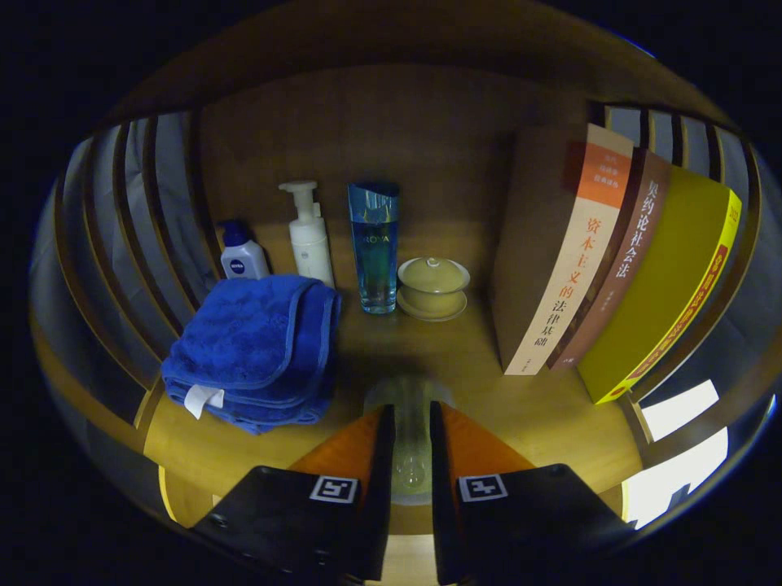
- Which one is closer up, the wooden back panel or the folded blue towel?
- the folded blue towel
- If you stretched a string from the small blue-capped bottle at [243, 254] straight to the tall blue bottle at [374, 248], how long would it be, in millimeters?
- roughly 177 millimeters
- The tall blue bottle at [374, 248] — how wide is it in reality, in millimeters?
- roughly 47 millimeters
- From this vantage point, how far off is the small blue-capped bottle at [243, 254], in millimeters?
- roughly 288 millimeters
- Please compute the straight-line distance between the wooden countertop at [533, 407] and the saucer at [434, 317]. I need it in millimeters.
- roughly 164 millimeters
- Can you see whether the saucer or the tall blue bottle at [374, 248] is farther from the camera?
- the saucer
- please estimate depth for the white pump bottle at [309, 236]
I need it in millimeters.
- roughly 280 millimeters
